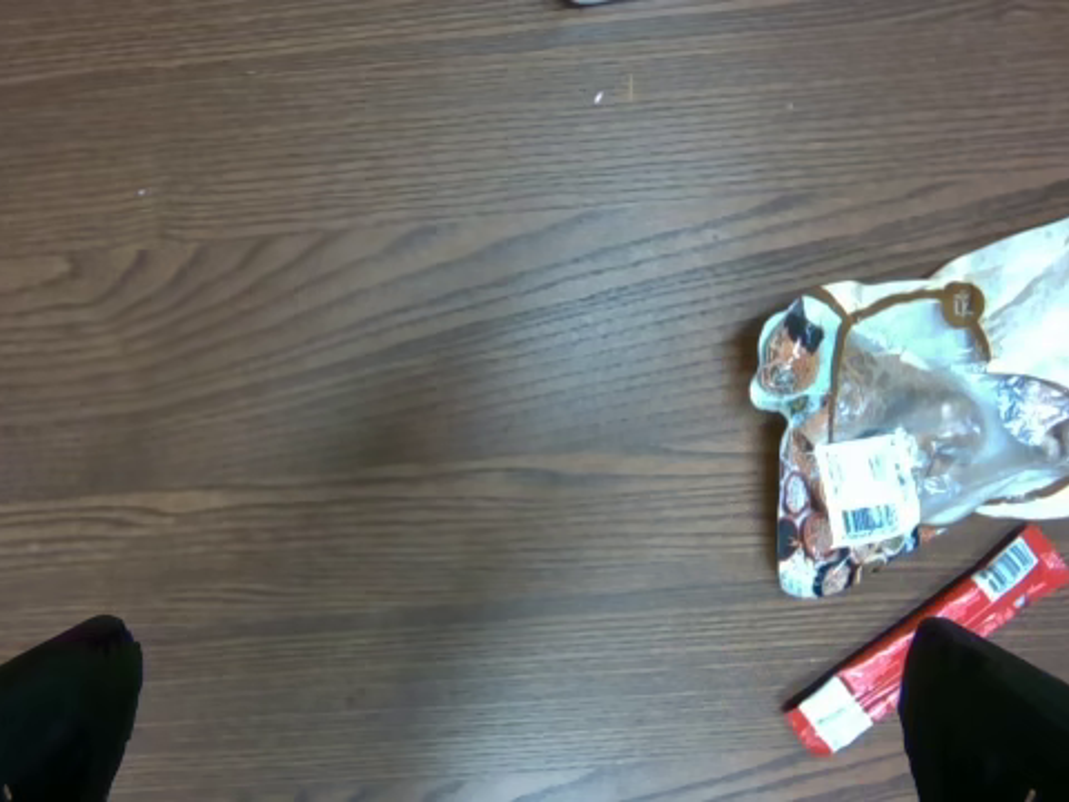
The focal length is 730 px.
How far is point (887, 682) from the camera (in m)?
0.36
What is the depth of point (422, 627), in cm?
36.9
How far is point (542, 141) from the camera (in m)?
0.36
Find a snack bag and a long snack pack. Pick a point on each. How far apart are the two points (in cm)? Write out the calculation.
Snack bag: pixel (994, 388), depth ≈ 34.5 cm
Long snack pack: pixel (1025, 571), depth ≈ 35.8 cm
Gap in the image plane ≈ 9.5 cm
Depth gap = 35.8 - 34.5 = 1.3 cm
Total distance = √(gap in the image plane² + depth gap²) = √(9.5² + 1.3²) = 9.6 cm
